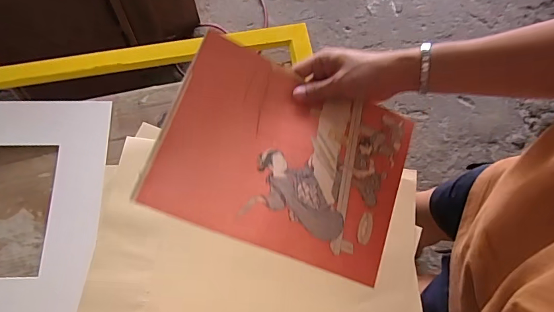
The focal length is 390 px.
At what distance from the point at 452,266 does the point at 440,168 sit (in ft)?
2.81

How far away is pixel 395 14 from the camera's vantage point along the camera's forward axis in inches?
64.71

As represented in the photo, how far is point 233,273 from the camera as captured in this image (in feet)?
1.95

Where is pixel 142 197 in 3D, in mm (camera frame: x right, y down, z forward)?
(-137, 43, 400)

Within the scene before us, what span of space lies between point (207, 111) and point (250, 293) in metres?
0.29

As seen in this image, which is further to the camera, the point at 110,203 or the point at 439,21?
the point at 439,21

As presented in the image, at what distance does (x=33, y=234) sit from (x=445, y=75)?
2.005ft

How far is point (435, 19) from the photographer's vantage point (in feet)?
5.40

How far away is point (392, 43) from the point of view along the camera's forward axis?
1.61 meters

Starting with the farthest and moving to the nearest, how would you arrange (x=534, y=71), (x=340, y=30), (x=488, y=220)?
(x=340, y=30) → (x=488, y=220) → (x=534, y=71)

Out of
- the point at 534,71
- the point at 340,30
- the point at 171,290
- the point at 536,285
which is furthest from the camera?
the point at 340,30

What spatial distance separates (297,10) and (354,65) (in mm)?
1293

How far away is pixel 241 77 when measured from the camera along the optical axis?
45.7cm

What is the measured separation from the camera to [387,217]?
46.0 centimetres

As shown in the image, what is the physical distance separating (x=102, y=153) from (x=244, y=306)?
1.090 ft

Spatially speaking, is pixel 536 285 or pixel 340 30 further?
pixel 340 30

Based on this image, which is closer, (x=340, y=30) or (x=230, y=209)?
(x=230, y=209)

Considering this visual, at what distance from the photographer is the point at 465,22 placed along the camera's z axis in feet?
5.41

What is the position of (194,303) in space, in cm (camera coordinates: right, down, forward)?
(-11.8, 21.2, 56.1)

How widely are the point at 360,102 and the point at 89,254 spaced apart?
1.496 feet

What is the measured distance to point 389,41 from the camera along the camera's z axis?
160.9 centimetres

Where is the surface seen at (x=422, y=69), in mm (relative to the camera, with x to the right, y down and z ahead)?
(164, -98, 443)

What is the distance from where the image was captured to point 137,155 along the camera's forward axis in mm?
626
